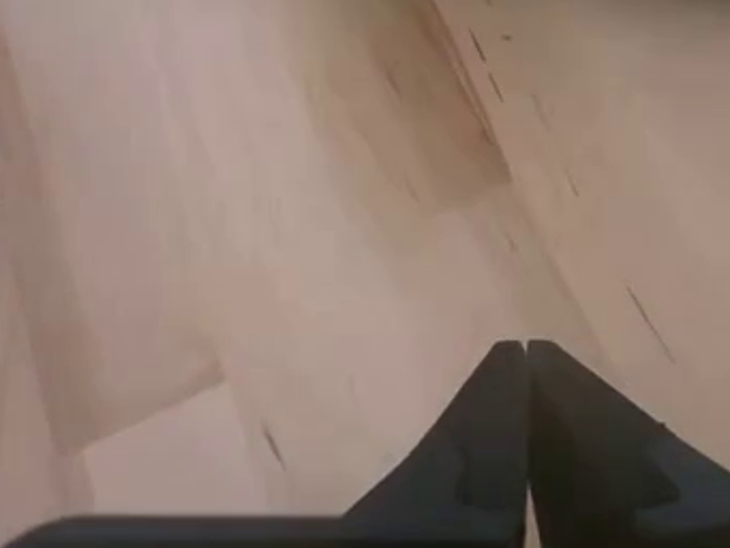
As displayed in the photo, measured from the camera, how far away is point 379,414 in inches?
7.09

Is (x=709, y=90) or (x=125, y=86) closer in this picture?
(x=709, y=90)

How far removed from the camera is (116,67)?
0.23m

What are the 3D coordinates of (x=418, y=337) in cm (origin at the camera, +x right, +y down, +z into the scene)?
(1.5, 1.7, 18.4)

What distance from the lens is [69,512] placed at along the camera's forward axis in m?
0.19

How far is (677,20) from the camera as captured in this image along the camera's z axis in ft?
0.65

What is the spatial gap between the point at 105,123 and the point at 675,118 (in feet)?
0.56

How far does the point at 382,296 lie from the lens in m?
0.19

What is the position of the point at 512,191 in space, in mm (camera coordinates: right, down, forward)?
(42, -23, 192)

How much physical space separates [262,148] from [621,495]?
169 mm

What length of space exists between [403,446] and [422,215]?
2.47 inches

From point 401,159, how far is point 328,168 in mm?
21

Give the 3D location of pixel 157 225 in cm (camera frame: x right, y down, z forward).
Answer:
(-5.8, -1.4, 20.9)

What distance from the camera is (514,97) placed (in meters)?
0.20

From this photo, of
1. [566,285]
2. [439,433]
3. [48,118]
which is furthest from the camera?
[48,118]

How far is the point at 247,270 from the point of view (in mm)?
199

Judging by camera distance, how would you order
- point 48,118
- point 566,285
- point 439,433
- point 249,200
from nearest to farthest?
point 439,433 → point 566,285 → point 249,200 → point 48,118

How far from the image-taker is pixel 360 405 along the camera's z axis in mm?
182

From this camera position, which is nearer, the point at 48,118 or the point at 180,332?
the point at 180,332

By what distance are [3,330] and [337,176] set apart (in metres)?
0.10

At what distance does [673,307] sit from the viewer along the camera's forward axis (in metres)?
0.17

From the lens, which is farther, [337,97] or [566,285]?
[337,97]

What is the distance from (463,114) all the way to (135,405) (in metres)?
0.12
